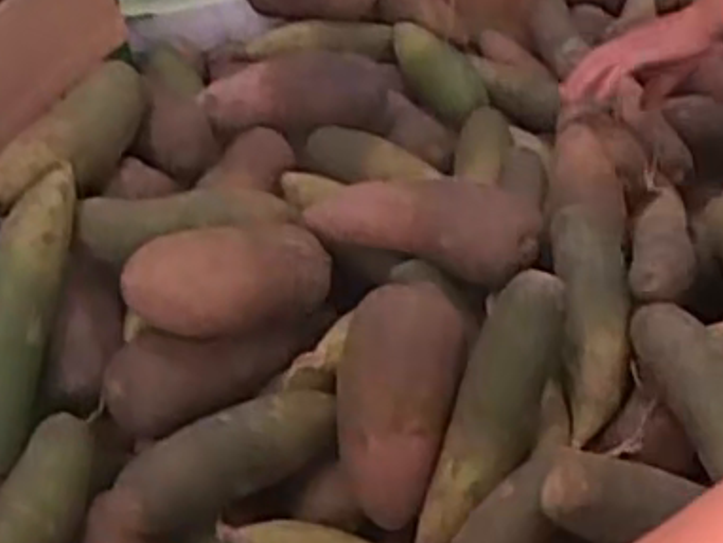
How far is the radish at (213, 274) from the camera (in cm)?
78.6
